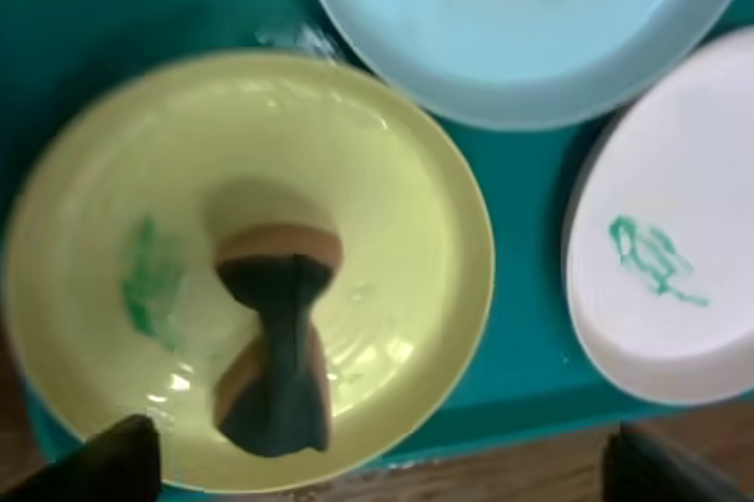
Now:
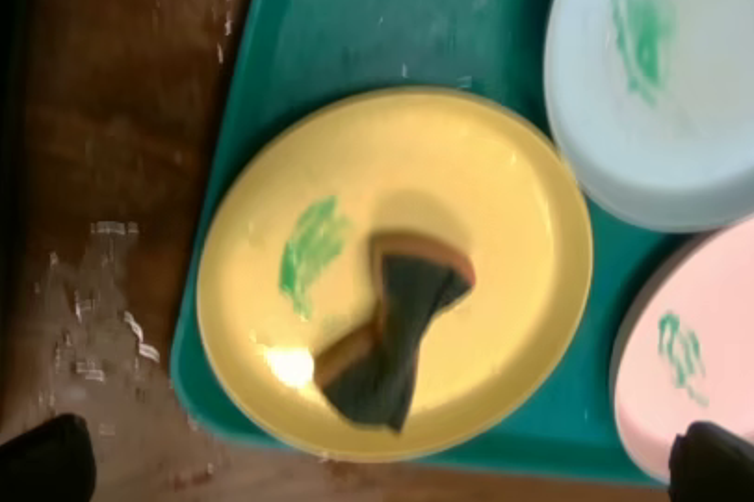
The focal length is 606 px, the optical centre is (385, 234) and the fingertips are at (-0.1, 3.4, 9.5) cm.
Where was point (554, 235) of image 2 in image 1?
[428, 175]
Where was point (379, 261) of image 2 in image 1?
[232, 269]
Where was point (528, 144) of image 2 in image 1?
[343, 81]
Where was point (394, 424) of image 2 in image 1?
[316, 445]
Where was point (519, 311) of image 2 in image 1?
[425, 272]
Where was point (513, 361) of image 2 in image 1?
[442, 328]
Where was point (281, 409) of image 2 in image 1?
[188, 465]
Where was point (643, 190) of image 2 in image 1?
[517, 89]
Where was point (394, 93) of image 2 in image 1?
[149, 78]
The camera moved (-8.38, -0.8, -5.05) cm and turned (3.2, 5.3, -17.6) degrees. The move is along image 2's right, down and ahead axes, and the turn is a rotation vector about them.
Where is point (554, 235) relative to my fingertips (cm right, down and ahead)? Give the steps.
In image 1: (428, 175)
Lens distortion: small
Without the rotation = (428, 175) rotated by (-3.2, -5.3, 17.6) degrees = (383, 216)
Shift in x = 383 - 554 = -171 px
Pixels from centre = 383 - 385 = -2 px
Depth = (focal length · move right - pixels from centre · move ahead) / shift = (606 · (-8.38) - (-2) · (-5.05)) / (-171) = (-5078.28 - 10.1) / (-171) = -5088.38 / (-171) = 29.8 cm
Right of the camera = (x - centre x) · depth / focal length = (554 - 385) · 29.8 / 606 = 8.3 cm
Down from the camera = (y - centre y) · depth / focal length = (235 - 234) · 29.8 / 606 = 0.0 cm
Offset = (right, down, depth) - fingertips = (8.3, 0.0, 29.8) - (-0.1, 3.4, 9.5) = (8.4, -3.4, 20.3) cm
Between the fingers? no
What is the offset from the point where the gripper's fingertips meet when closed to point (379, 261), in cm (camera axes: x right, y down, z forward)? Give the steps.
In image 1: (232, 269)
Lens distortion: small
Without the rotation = (232, 269) rotated by (-3.2, -5.3, 17.6) degrees = (162, 246)
Shift in x = 162 - 379 = -217 px
Pixels from centre = 162 - 385 = -223 px
Depth = (focal length · move right - pixels from centre · move ahead) / shift = (606 · (-8.38) - (-223) · (-5.05)) / (-217) = (-5078.28 - 1126.15) / (-217) = -6204.43 / (-217) = 28.6 cm
Right of the camera = (x - centre x) · depth / focal length = (379 - 385) · 28.6 / 606 = -0.3 cm
Down from the camera = (y - centre y) · depth / focal length = (261 - 234) · 28.6 / 606 = 1.3 cm
Offset = (right, down, depth) - fingertips = (-0.3, 1.3, 28.6) - (-0.1, 3.4, 9.5) = (-0.2, -2.1, 19.1) cm
Between the fingers? no
